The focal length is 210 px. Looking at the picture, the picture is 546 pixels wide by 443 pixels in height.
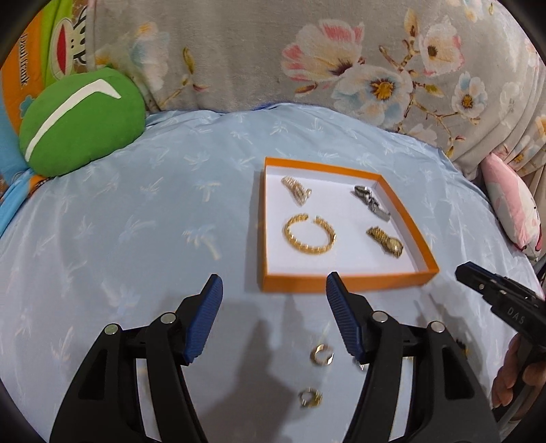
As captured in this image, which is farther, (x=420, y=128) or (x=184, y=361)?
(x=420, y=128)

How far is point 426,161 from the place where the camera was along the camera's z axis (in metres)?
0.435

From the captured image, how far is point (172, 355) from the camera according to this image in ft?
0.176

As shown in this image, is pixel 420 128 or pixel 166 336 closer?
pixel 166 336

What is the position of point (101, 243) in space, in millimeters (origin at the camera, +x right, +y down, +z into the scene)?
(-204, 27, 187)

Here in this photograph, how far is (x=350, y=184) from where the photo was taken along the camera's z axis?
0.343 m

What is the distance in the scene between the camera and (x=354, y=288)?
0.188 m

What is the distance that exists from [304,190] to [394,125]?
0.440 meters

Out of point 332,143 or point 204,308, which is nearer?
point 204,308

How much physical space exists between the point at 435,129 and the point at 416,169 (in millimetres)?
232

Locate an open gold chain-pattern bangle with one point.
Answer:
[310, 234]

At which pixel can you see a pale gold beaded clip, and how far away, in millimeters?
[296,191], 293 millimeters

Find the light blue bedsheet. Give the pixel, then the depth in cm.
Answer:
(137, 222), 22.2 cm

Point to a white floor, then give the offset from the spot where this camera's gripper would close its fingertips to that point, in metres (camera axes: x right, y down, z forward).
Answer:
(353,258), offset (0.093, 0.009, 0.097)

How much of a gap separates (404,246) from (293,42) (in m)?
0.456

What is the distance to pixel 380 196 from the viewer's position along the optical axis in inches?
12.94

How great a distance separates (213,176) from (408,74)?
52.8 centimetres

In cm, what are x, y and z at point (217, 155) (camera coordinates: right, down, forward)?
(-9.5, -11.3, 34.3)

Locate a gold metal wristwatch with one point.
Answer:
[386,242]

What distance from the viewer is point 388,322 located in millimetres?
68

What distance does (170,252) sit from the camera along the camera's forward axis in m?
0.201

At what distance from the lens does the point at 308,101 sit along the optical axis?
462 millimetres
